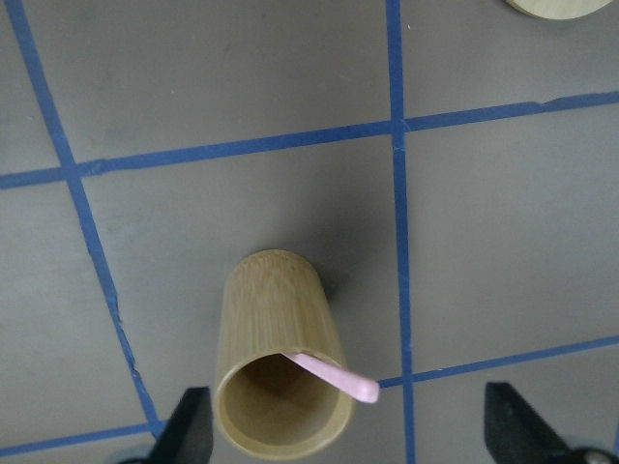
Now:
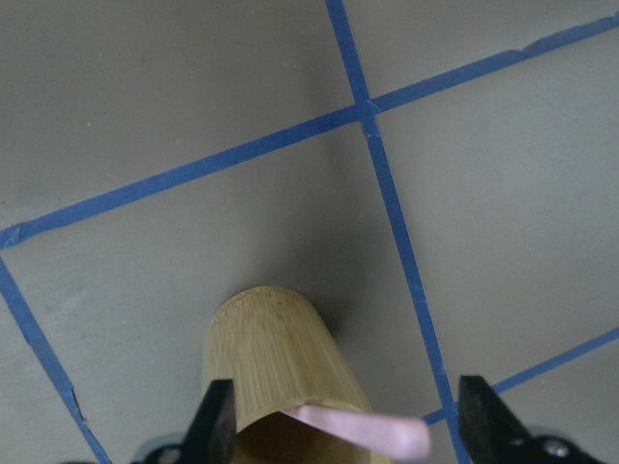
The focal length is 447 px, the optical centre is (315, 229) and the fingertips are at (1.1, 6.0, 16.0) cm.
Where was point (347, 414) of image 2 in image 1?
[331, 367]
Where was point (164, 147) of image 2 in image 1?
[228, 123]
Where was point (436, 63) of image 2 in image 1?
[467, 100]
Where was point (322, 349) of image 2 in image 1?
[319, 312]
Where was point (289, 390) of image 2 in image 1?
[292, 339]
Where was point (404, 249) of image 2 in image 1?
[402, 245]
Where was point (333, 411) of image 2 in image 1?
[321, 362]
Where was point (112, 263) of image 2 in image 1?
[167, 206]
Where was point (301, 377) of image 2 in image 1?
[301, 331]
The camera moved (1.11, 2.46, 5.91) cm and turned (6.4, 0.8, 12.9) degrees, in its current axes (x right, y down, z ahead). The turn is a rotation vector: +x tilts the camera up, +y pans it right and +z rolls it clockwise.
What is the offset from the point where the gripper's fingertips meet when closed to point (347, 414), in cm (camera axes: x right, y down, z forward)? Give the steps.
Match in image 1: (331, 367)
Lens distortion: small
Corrected for the turn = (331, 367) rotated by (-6.4, -0.8, -12.9) degrees = (363, 417)
Disparity in x = 363 - 347 = 16 px
Pixels from centre = 363 - 315 = 48 px
Depth = (focal length × move right - pixels from centre × move ahead) / disparity = (447 × 1.11 - 48 × 5.91) / 16 = (496.17 - 283.68) / 16 = 212.49 / 16 = 13.3 cm
Right of the camera = (x - centre x) × depth / focal length = (347 - 315) × 13.3 / 447 = 1.0 cm
Down from the camera = (y - centre y) × depth / focal length = (414 - 229) × 13.3 / 447 = 5.5 cm
Offset = (right, down, depth) - fingertips = (1.0, 5.5, 13.3) - (1.1, 6.0, 16.0) = (-0.1, -0.5, -2.7) cm
Would closing now pinch that exact spot? maybe
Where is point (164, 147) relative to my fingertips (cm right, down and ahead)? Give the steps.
Match in image 1: (228, 123)
Lens distortion: small
Corrected for the turn = (228, 123) rotated by (-6.4, -0.8, -12.9) degrees = (207, 196)
Disparity in y = 196 - 147 = 49 px
Pixels from centre = 196 - 229 = -33 px
Depth = (focal length × move down - pixels from centre × move ahead) / disparity = (447 × 2.46 - (-33) × 5.91) / 49 = (1099.62 - (-195.03)) / 49 = 1294.65 / 49 = 26.4 cm
Right of the camera = (x - centre x) × depth / focal length = (164 - 315) × 26.4 / 447 = -8.9 cm
Down from the camera = (y - centre y) × depth / focal length = (147 - 229) × 26.4 / 447 = -4.8 cm
Offset = (right, down, depth) - fingertips = (-8.9, -4.8, 26.4) - (1.1, 6.0, 16.0) = (-10.0, -10.8, 10.4) cm
Would closing now pinch that exact spot? no
